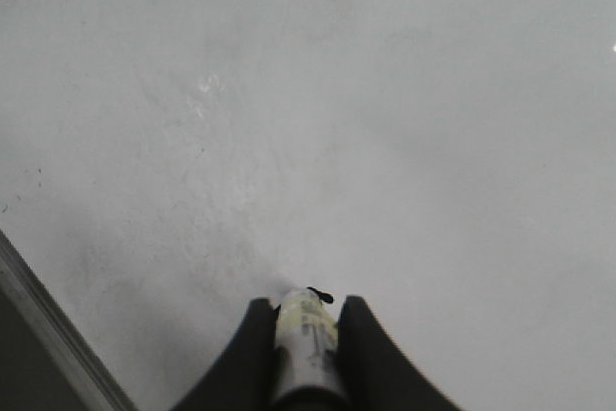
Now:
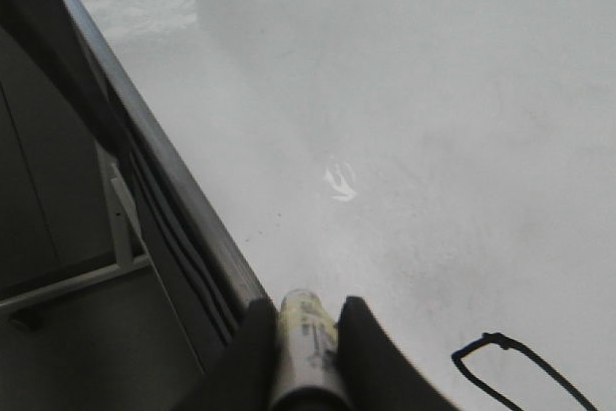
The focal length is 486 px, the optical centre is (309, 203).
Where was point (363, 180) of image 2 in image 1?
[134, 107]
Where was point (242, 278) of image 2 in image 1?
[3, 261]
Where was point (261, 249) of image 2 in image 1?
[22, 219]
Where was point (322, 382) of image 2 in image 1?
moved
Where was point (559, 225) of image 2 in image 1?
[369, 141]
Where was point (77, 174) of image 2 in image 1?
out of view
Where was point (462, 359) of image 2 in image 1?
hidden
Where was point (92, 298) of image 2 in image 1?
out of view
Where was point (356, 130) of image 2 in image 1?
[117, 38]
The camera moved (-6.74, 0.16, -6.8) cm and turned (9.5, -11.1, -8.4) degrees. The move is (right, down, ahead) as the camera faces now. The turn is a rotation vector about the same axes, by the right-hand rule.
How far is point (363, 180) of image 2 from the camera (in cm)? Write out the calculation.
In image 1: (134, 107)
Lens distortion: small
Corrected for the turn = (134, 107) rotated by (-9.5, 11.1, 8.4) degrees = (246, 175)
Parallax in x = 246 − 363 = -117 px
Pixels from centre = 246 − 309 = -63 px
Depth = (focal length × move right − pixels from centre × move ahead) ÷ parallax = (486 × (-6.74) − (-63) × (-6.8)) ÷ (-117) = (-3275.64 − 428.4) ÷ (-117) = -3704.04 ÷ (-117) = 31.7 cm
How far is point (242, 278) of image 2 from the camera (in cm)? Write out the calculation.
In image 1: (3, 261)
Lens distortion: small
Corrected for the turn = (3, 261) rotated by (-9.5, 11.1, 8.4) degrees = (105, 299)
Parallax in x = 105 − 242 = -137 px
Pixels from centre = 105 − 309 = -204 px
Depth = (focal length × move right − pixels from centre × move ahead) ÷ parallax = (486 × (-6.74) − (-204) × (-6.8)) ÷ (-137) = (-3275.64 − 1387.2) ÷ (-137) = -4662.84 ÷ (-137) = 34.0 cm
